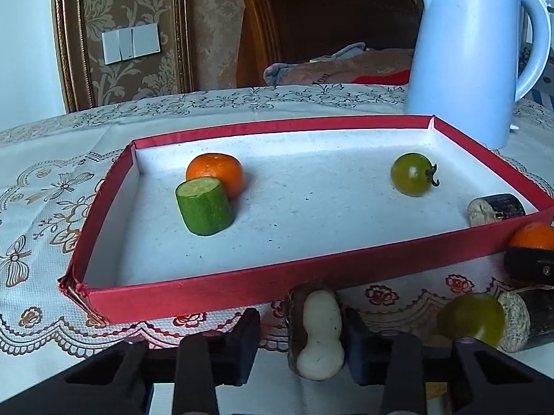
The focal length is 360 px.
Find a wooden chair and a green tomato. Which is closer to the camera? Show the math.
Wooden chair: pixel (304, 12), depth ≈ 121.2 cm
Green tomato: pixel (412, 173), depth ≈ 26.3 cm
Depths: 26.3 < 121.2
Answer: green tomato
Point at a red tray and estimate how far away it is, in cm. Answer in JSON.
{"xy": [209, 291], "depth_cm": 16.5}
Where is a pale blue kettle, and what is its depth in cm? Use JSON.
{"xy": [469, 55], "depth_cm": 34.5}
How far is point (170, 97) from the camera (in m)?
0.552
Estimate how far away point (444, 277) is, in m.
0.205
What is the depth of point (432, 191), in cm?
28.8
